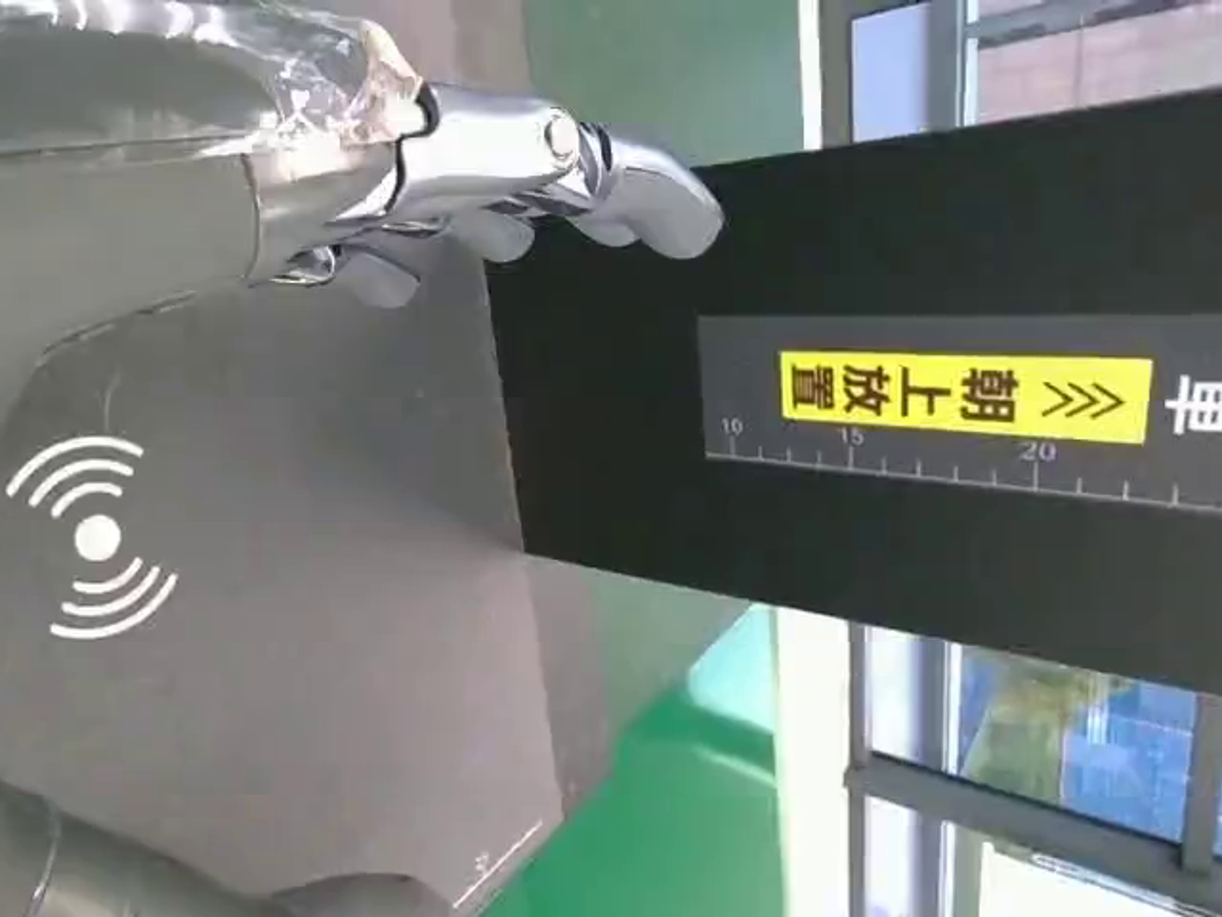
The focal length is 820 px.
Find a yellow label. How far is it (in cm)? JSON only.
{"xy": [1001, 396], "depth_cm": 19.9}
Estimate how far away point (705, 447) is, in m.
0.259
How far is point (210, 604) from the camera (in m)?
0.228
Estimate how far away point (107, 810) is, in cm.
20.9
